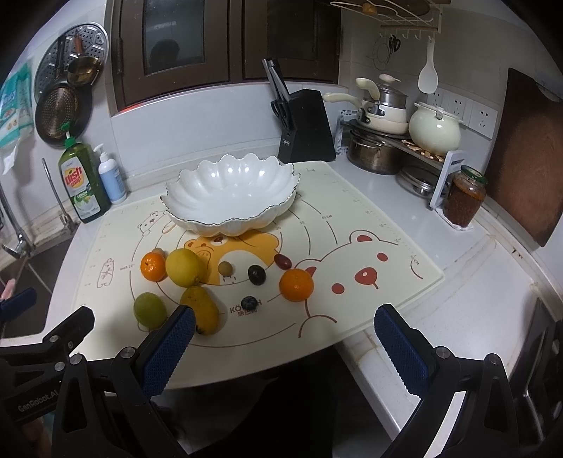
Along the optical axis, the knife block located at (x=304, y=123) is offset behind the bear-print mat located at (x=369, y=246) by 160 millimeters.
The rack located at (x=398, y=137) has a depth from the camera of 516 millimeters.
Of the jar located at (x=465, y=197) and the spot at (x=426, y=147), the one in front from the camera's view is the jar located at (x=465, y=197).
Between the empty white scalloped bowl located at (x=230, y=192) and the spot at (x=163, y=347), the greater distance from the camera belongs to the empty white scalloped bowl located at (x=230, y=192).
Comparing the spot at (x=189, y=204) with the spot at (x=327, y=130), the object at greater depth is the spot at (x=327, y=130).
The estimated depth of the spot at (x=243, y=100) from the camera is 535 millimeters.
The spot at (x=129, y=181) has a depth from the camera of 523 millimeters.
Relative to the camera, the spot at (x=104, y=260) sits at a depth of 337 millimeters.
